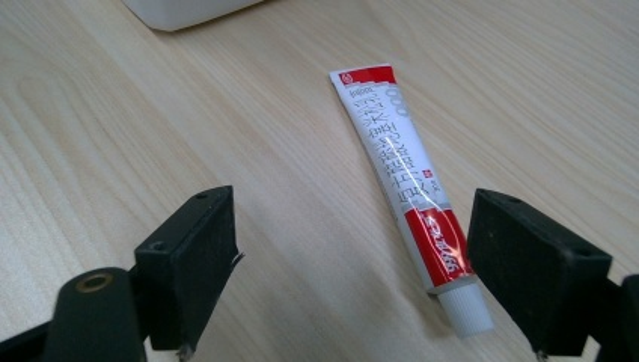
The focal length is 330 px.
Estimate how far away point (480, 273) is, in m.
0.091
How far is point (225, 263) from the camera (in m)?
0.089
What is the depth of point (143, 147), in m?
0.140
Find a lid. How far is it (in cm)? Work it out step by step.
Pixel: (461, 299)
Endpoints: (449, 317), (484, 304)
Size in the image = √((484 − 449)² + (317 − 304)²) = 37 px
Physical size ≈ 1.3 cm
Depth = focal length × physical size ÷ size in the image = 330 × 1.3 ÷ 37 = 11.6 cm
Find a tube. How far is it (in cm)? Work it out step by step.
Pixel: (366, 86)
Endpoints: (358, 68), (479, 331)
Size in the image = √((479 − 358)² + (331 − 68)²) = 289 px
Physical size ≈ 13.2 cm
Depth = focal length × physical size ÷ size in the image = 330 × 13.2 ÷ 289 = 15.1 cm
